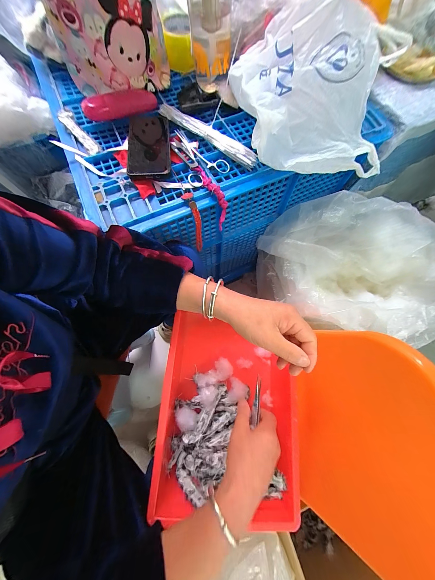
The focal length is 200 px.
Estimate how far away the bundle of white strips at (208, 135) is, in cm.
40.3
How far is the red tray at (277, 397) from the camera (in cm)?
42.0
